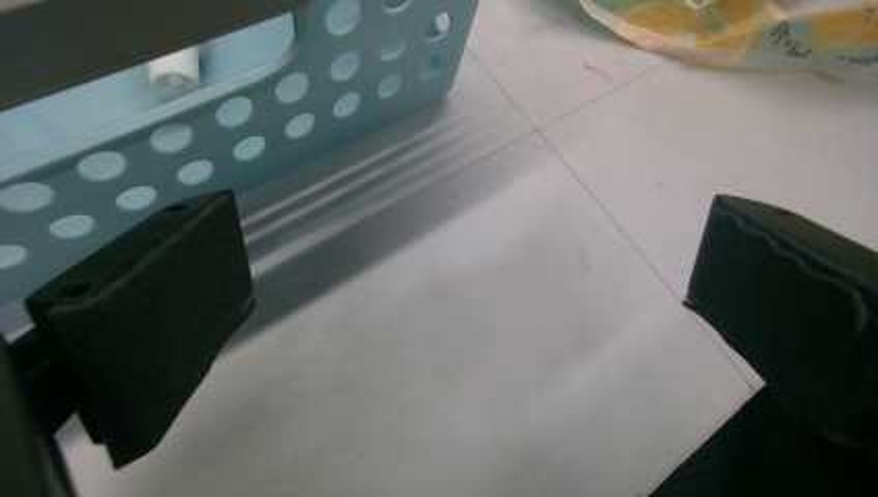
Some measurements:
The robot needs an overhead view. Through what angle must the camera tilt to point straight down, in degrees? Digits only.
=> 25
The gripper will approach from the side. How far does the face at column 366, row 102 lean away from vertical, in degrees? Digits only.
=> 4
